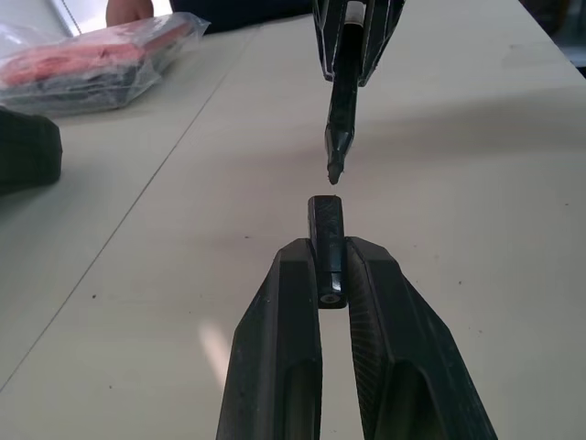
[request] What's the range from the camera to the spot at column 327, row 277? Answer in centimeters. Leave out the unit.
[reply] 9.2
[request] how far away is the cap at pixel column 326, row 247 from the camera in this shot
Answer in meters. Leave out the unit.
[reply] 0.096
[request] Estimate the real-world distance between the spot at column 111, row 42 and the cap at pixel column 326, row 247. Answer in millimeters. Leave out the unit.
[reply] 489
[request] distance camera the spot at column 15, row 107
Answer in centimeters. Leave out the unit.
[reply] 49.2
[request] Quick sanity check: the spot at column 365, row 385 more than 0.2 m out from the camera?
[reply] no
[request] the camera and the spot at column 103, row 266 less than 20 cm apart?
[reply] no
